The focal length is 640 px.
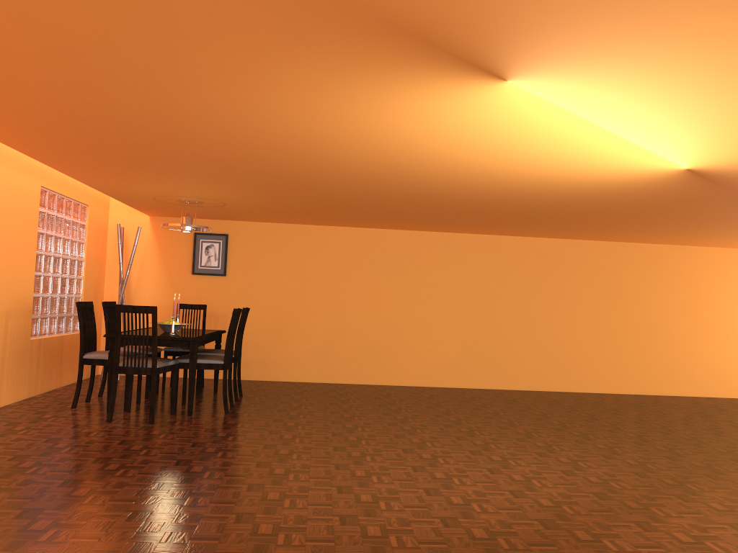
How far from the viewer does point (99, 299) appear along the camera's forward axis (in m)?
6.69

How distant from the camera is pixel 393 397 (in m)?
6.08

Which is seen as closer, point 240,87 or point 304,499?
point 240,87

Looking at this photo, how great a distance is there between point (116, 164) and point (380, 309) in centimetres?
354

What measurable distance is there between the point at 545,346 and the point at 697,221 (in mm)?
2272

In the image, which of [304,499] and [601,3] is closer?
[601,3]

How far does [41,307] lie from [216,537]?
373cm

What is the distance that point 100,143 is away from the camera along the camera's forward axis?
3.59 m

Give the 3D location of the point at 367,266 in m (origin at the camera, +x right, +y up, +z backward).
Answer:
(-0.02, 0.11, -7.03)

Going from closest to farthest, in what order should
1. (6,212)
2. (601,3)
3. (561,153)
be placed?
1. (601,3)
2. (561,153)
3. (6,212)

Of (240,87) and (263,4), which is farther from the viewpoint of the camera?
(240,87)

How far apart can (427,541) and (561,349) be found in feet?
16.8

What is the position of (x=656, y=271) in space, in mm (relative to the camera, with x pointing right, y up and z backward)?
(3270, 53, -7276)

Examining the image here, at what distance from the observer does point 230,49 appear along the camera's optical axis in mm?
2131

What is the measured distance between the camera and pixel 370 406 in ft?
18.1

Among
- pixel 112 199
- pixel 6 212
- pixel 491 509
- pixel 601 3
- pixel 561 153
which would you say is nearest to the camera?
pixel 601 3

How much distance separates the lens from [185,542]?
229cm

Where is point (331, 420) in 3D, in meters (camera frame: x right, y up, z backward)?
(-0.28, -1.08, -4.76)

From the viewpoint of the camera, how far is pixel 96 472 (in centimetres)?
312

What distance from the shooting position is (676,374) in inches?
285

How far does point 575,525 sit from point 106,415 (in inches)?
131

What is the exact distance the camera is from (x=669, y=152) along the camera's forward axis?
3.20 metres

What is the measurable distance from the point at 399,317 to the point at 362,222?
1198 mm
